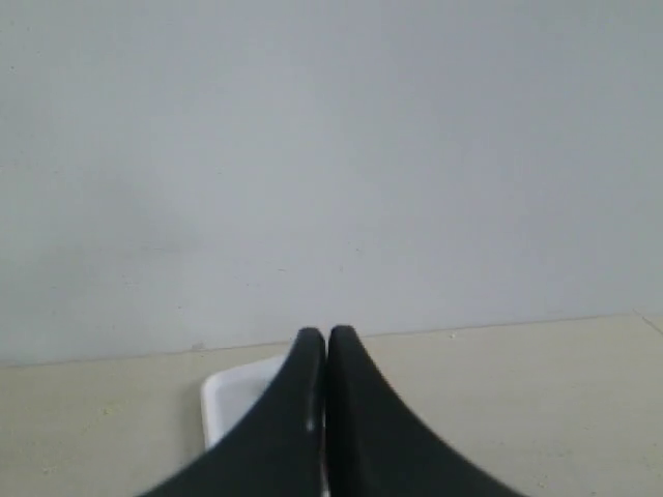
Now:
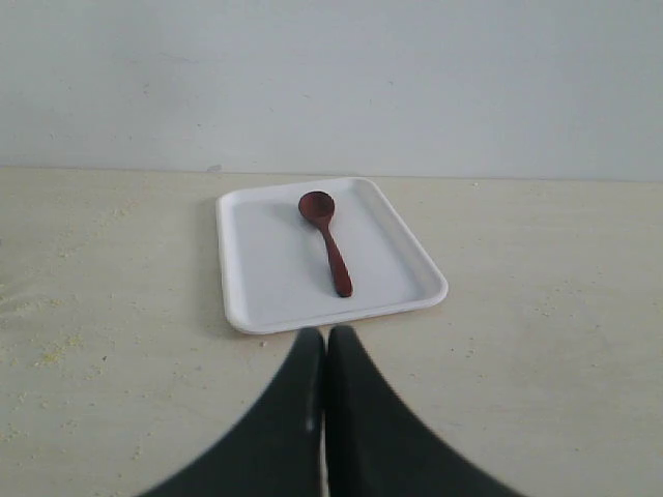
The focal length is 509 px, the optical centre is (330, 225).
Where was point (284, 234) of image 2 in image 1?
hidden
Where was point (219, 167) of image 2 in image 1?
[201, 345]
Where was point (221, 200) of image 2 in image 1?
[204, 385]
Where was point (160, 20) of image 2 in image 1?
[140, 221]
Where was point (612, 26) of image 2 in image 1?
[546, 187]
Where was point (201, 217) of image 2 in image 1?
[186, 407]
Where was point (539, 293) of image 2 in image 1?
[530, 460]
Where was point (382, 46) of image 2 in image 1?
[346, 222]
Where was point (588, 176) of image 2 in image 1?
[557, 316]
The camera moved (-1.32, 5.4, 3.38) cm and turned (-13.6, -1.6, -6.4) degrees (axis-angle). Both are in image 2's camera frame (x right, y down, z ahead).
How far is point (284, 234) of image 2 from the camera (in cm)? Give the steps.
Match in image 1: hidden, so can't triangulate
Estimated depth ≈ 55.1 cm
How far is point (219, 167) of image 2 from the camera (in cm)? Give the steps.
Match in image 1: (201, 345)
Lens distortion: small
With the camera's turn undone = (201, 345) rotated by (13.6, 1.6, 6.4) degrees = (213, 208)
Disparity in y = 208 − 167 = 41 px
Pixels from centre = 208 − 225 = -17 px
Depth = (focal length × move down − pixels from centre × move ahead) / disparity = (509 × 5.4 − (-17) × 3.38) / 41 = (2748.6 − (-57.46)) / 41 = 2806.06 / 41 = 68.4 cm
